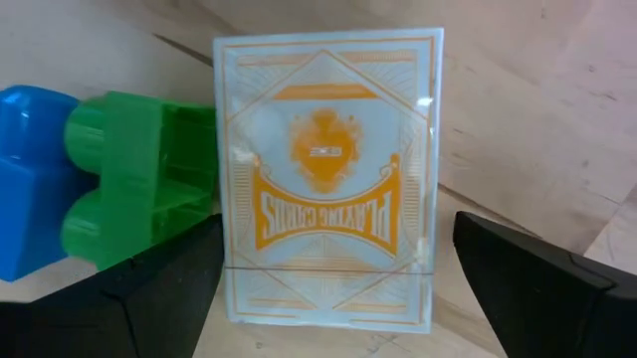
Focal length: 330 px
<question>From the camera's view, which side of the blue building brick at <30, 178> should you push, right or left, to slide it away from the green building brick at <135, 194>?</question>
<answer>right</answer>
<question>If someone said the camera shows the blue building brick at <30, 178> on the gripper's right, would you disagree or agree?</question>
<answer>disagree</answer>
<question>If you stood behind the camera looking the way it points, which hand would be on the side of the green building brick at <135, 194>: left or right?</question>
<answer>left</answer>
